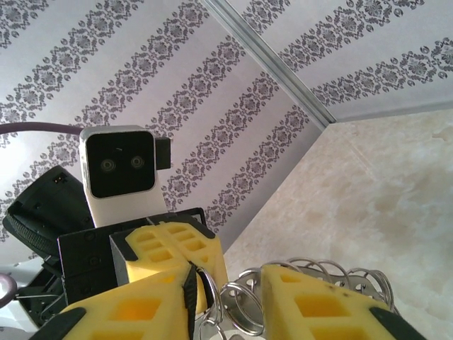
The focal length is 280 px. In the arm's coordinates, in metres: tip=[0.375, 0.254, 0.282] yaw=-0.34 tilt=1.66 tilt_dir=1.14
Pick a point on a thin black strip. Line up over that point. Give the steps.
Thin black strip: pixel (187, 290)
Where the gripper would land: below the image
Error right in the image ≈ -0.005 m
Error up in the image ≈ -0.011 m, after correcting for the viewing angle (in raw pixels, the point is above the landing spot)
Image right, in the arm's axes = (cos(yaw), sin(yaw)) = (cos(-0.34), sin(-0.34)) = (0.943, -0.333)
Image up, in the arm's axes = (-sin(yaw), cos(yaw)) = (0.333, 0.943)
Move = error right × image right + error up × image up = -0.005 × (0.943, -0.333) + (-0.011) × (0.333, 0.943) = (-0.008, -0.009) m
Target = tip + move = (0.375, 0.254) + (-0.008, -0.009) = (0.367, 0.245) m
Length of the move = √((-0.008)² + (-0.009)²) = 0.012 m
Lined up already (within 0.02 m)? 0.012 < 0.02, so yes
